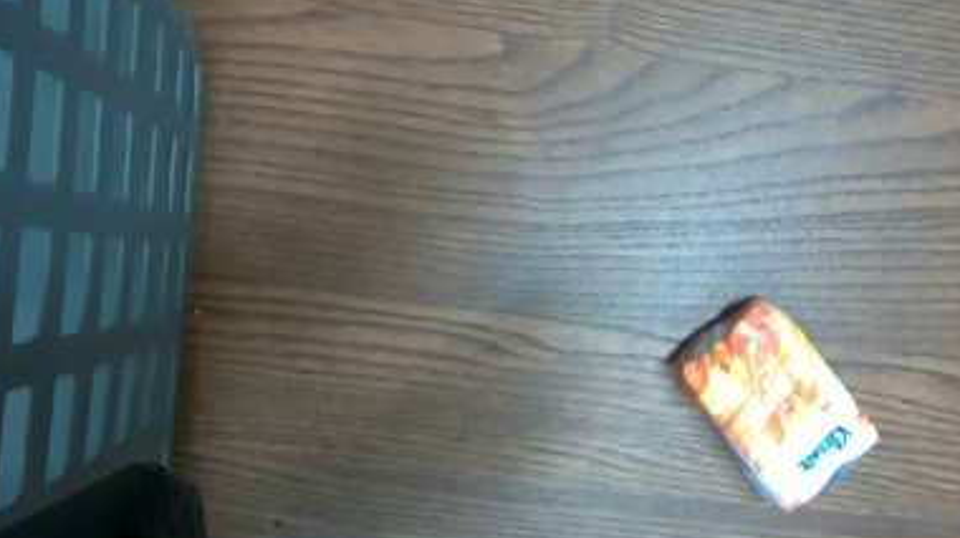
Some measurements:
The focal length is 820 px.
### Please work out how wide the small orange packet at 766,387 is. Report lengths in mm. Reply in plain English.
From the image, the width of the small orange packet at 766,387 is estimated at 50 mm.

